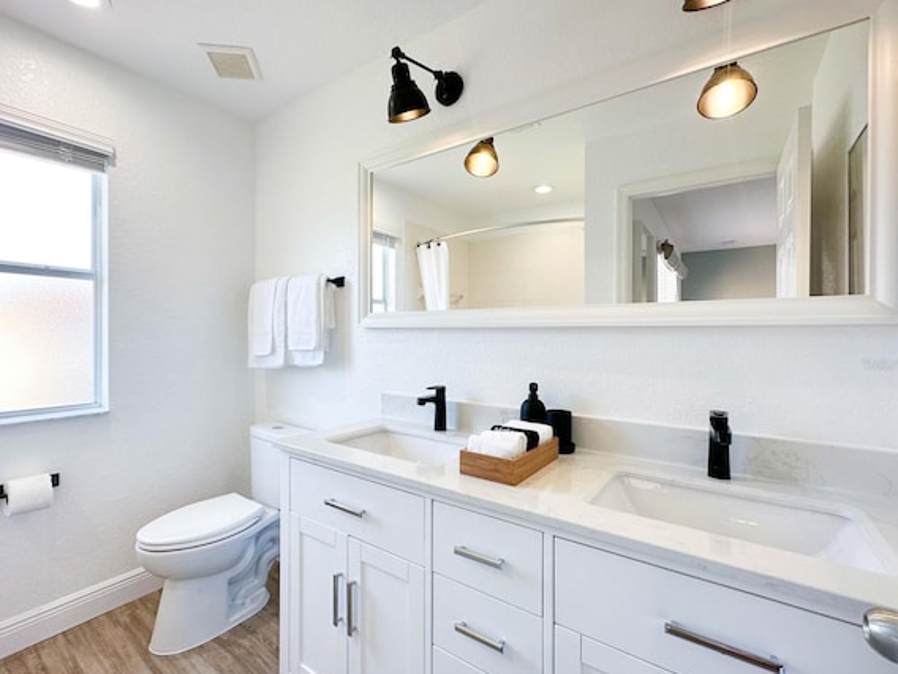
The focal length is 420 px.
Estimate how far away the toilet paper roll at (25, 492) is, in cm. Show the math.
Edges: (6, 498), (53, 489)
Real size ≈ 18.5 cm
Apparent size = √((53 − 6)² + (498 − 489)²) = 48 px
Distance from the camera = focal length × real size / apparent size = 420 × 18.5 / 48 = 161.9 cm
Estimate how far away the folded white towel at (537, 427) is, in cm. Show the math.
Edges: (509, 419), (550, 439)
Real size ≈ 12.2 cm
Apparent size = √((550 − 509)² + (439 − 419)²) = 46 px
Distance from the camera = focal length × real size / apparent size = 420 × 12.2 / 46 = 111.4 cm
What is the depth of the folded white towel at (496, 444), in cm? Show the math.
Edges: (467, 441), (526, 448)
Real size ≈ 14.5 cm
Apparent size = √((526 − 467)² + (448 − 441)²) = 59 px
Distance from the camera = focal length × real size / apparent size = 420 × 14.5 / 59 = 103.2 cm
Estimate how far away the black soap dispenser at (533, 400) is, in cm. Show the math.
Edges: (533, 382), (533, 422)
Real size ≈ 12.5 cm
Apparent size = 422 − 382 = 40 px
Distance from the camera = focal length × real size / apparent size = 420 × 12.5 / 40 = 131.2 cm
